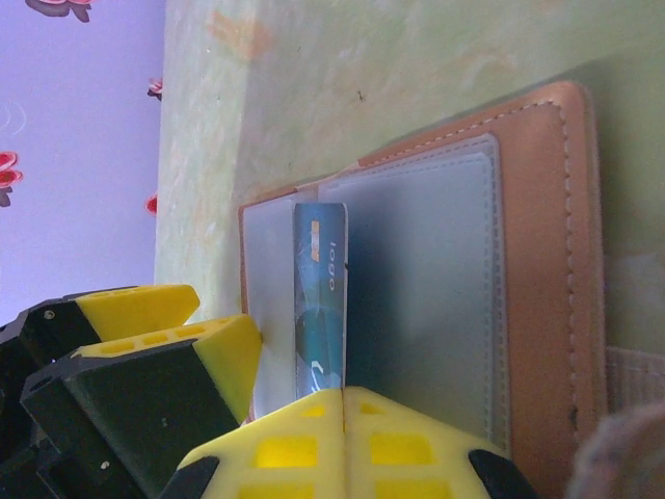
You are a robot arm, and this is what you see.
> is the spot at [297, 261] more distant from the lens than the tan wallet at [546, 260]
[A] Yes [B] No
[A] Yes
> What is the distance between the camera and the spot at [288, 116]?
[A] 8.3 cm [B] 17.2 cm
[B] 17.2 cm
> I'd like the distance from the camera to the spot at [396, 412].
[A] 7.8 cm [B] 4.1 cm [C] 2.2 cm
[A] 7.8 cm
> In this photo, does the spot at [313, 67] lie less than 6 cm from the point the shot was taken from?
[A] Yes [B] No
[B] No
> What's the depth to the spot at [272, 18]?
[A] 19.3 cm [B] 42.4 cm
[A] 19.3 cm
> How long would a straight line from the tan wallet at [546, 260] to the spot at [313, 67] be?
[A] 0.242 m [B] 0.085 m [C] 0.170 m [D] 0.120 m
[D] 0.120 m
